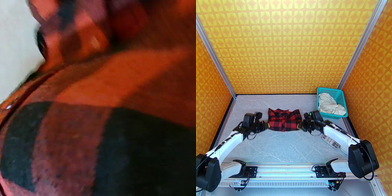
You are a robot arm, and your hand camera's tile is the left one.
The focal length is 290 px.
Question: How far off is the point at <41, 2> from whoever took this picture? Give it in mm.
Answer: about 313 mm

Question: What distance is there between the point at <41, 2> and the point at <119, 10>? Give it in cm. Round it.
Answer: about 13 cm

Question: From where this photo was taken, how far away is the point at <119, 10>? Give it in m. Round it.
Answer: about 0.22 m

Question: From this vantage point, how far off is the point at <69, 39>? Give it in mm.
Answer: about 271 mm

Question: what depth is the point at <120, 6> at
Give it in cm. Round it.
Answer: about 22 cm

